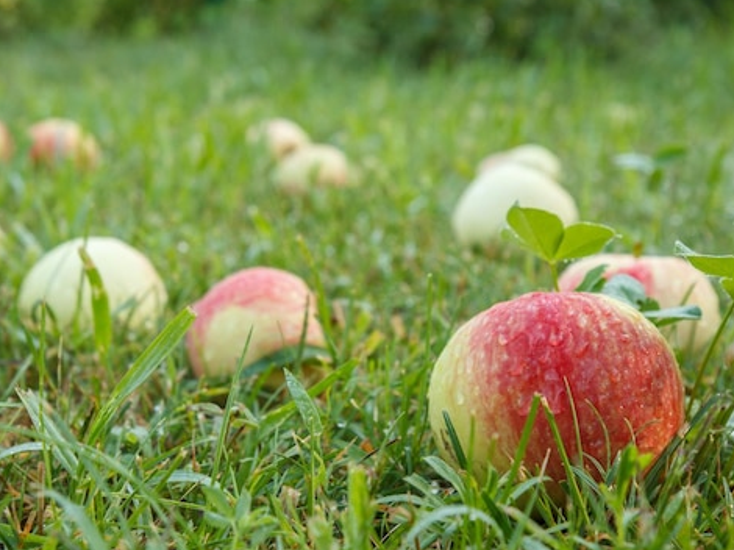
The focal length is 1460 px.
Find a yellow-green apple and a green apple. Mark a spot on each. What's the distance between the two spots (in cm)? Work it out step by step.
Yellow-green apple: at (566, 378), depth ~ 44.8 cm
Green apple: at (77, 291), depth ~ 61.7 cm
Gap across the image ~ 17.8 cm
Depth gap = 61.7 - 44.8 = 16.9 cm
Total distance = sqrt(gap across the image**2 + depth gap**2) = sqrt(17.8**2 + 16.9**2) = 24.5 cm
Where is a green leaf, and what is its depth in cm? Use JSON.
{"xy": [139, 374], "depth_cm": 48.1}
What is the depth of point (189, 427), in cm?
52.7
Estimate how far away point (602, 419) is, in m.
0.449
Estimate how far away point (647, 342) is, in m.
0.458
